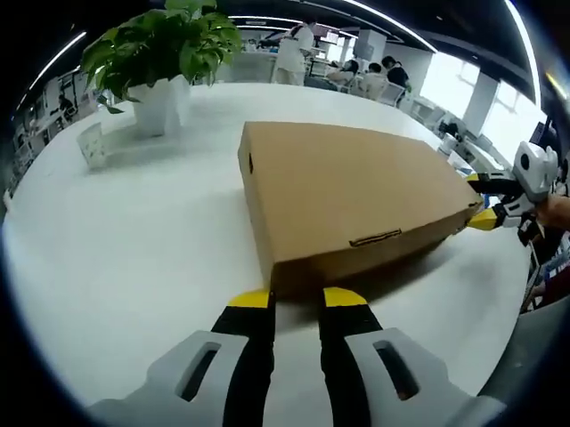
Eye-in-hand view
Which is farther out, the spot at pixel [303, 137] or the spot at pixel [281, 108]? spot at pixel [281, 108]
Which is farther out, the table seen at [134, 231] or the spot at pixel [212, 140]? spot at pixel [212, 140]
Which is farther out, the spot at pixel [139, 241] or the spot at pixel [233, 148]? spot at pixel [233, 148]
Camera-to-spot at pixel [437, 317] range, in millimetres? 144
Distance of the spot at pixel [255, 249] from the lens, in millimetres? 182
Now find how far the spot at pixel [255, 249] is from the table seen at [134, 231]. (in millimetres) 153
